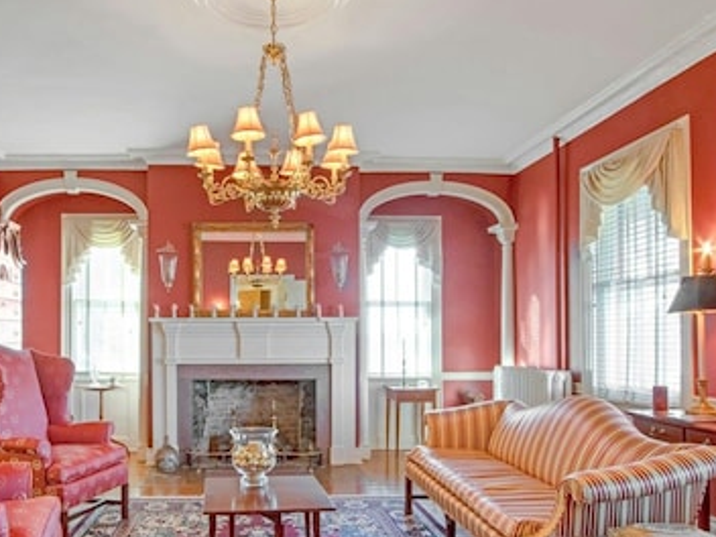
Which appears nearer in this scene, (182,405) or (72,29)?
(72,29)

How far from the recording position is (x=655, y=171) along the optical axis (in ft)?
16.0

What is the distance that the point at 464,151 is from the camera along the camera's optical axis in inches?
274

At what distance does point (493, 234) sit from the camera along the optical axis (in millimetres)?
8172

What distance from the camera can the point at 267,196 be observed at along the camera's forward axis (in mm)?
4068

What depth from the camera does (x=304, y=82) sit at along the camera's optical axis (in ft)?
15.9

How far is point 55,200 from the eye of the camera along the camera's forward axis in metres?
7.37

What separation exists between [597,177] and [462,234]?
8.60ft

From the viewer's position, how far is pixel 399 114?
568cm

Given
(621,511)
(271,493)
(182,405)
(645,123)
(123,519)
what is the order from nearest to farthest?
(621,511) < (271,493) < (123,519) < (645,123) < (182,405)

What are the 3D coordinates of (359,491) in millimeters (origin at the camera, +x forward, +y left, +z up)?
(5314, 2, -1793)

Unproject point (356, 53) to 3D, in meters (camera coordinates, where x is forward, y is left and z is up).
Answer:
(4.41, 0.03, 1.34)

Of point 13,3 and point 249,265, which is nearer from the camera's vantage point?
point 13,3

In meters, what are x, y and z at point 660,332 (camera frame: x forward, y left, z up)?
(4.97, -2.05, -0.46)

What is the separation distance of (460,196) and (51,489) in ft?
16.8

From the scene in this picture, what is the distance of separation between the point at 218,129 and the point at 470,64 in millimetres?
2254

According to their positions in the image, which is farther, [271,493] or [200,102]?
[200,102]

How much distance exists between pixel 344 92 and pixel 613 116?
6.76 feet

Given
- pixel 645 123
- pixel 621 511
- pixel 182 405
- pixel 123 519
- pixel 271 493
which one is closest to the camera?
pixel 621 511

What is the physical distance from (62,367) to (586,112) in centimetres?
447

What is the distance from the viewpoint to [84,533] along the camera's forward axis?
3.91m

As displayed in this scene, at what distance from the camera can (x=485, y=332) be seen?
315 inches

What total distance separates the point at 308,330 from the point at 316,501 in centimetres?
328
